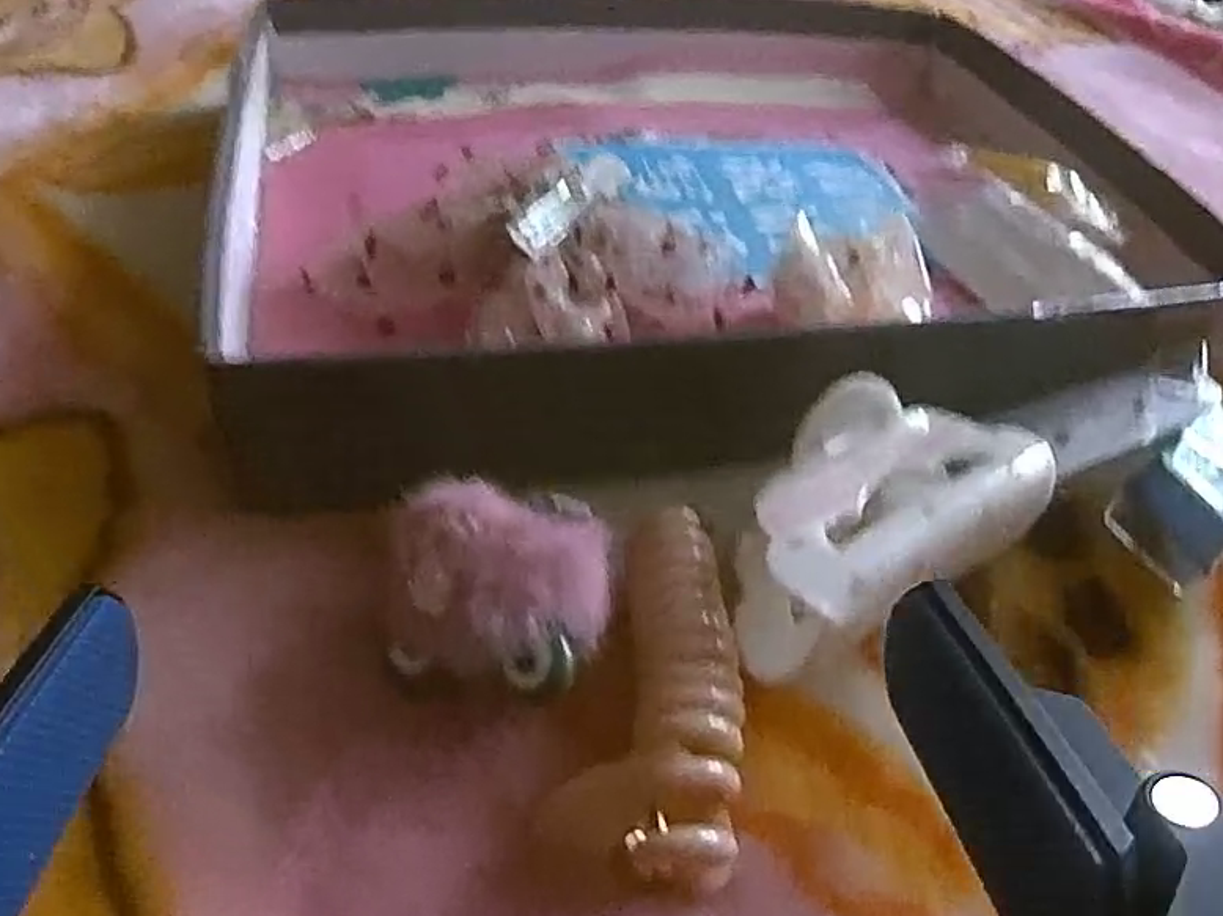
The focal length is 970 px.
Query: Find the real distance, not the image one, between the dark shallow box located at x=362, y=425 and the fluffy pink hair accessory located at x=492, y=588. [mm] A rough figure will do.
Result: 48 mm.
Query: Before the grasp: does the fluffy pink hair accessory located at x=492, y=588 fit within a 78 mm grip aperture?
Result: Yep.
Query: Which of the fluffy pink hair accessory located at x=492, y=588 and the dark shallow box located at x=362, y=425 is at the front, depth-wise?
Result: The fluffy pink hair accessory.
